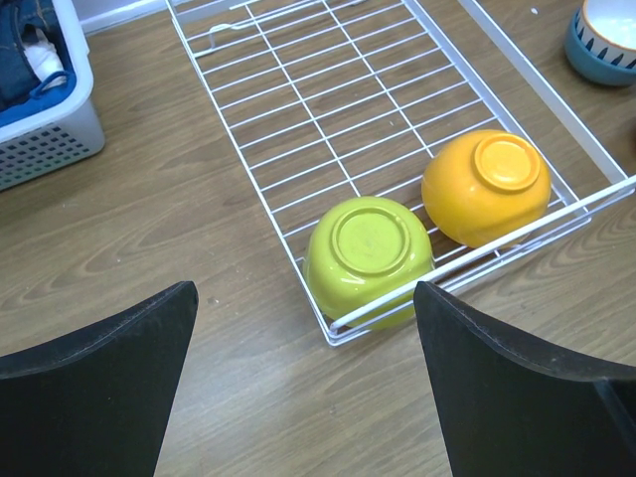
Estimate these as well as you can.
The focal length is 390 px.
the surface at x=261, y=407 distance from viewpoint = 34.5 cm
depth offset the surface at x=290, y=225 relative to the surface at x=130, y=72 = -7.4 cm
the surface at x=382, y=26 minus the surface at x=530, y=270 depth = 11.5 cm
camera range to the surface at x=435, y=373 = 12.5 cm
